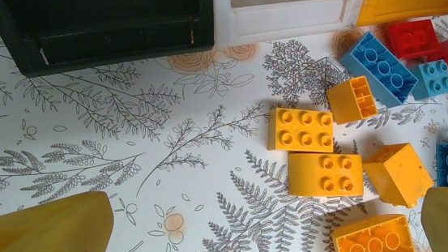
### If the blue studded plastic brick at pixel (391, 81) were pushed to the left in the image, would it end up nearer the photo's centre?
yes

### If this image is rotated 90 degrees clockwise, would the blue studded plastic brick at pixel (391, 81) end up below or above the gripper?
below

